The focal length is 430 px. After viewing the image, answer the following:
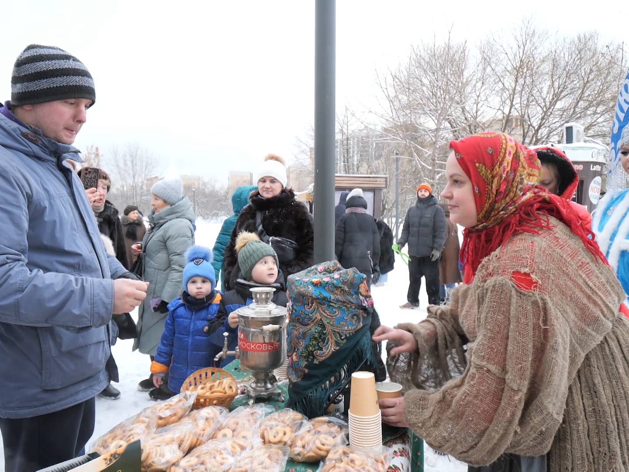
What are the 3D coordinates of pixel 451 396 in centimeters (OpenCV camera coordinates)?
(39, 45, 124)

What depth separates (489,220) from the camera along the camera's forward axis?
1.41m

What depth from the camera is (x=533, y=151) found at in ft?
5.22

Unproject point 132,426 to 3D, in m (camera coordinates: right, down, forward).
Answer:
(-0.59, 0.62, 1.39)

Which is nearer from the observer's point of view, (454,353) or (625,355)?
(625,355)

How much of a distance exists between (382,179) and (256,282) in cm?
885

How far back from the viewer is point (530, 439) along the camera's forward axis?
118cm

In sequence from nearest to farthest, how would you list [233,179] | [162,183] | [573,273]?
[573,273] → [162,183] → [233,179]

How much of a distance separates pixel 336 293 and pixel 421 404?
44 centimetres

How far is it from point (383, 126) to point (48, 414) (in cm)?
2023

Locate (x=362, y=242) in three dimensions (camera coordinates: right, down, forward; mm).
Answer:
(805, 113, 7295)

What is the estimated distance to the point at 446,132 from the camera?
1889cm

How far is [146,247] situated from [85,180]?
0.93 m

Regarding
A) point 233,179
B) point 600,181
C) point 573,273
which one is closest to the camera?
point 573,273

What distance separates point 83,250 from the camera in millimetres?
1580

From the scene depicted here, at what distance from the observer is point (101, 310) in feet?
4.59

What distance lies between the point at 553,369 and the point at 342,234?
20.5 feet

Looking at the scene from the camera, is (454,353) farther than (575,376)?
Yes

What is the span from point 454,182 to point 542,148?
1.03 metres

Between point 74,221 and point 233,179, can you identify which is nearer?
point 74,221

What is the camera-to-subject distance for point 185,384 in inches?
70.5

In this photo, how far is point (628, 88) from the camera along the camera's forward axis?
9.00ft

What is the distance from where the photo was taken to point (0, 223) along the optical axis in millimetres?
1320
